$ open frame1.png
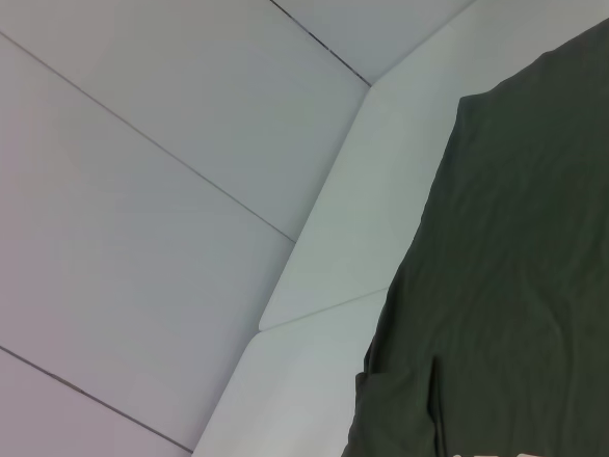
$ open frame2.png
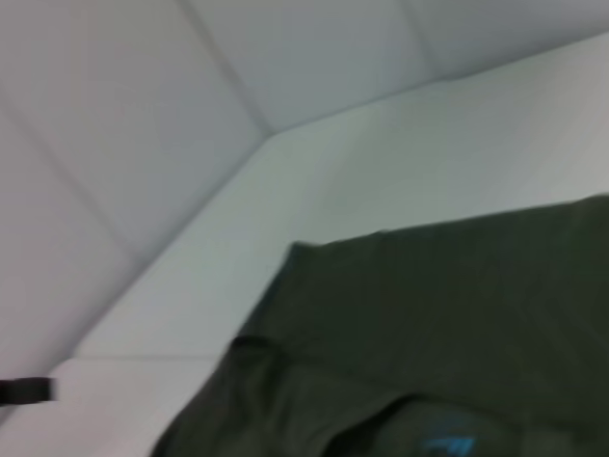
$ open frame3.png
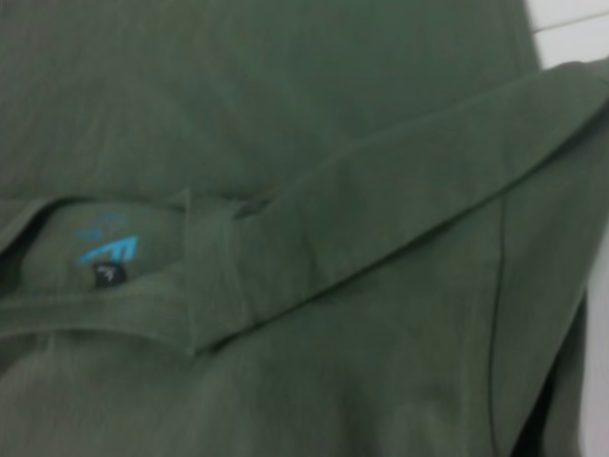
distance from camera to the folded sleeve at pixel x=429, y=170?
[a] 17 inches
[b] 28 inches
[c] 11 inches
[c] 11 inches
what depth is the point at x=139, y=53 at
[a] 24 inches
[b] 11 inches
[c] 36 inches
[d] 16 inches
[d] 16 inches
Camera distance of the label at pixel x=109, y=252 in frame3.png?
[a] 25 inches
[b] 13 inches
[b] 13 inches
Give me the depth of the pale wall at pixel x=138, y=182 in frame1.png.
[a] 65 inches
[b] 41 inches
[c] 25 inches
[b] 41 inches
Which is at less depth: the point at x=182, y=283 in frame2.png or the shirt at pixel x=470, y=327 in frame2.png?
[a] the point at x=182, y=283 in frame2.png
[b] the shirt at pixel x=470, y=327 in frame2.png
[b] the shirt at pixel x=470, y=327 in frame2.png
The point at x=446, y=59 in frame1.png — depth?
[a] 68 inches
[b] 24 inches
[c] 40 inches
[c] 40 inches
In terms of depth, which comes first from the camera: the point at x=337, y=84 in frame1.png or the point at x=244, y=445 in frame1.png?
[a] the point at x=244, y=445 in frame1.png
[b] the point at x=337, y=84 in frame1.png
[a] the point at x=244, y=445 in frame1.png
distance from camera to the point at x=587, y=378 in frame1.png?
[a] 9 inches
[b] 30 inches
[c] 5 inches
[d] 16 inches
[d] 16 inches
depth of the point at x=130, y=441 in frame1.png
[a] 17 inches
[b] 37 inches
[b] 37 inches
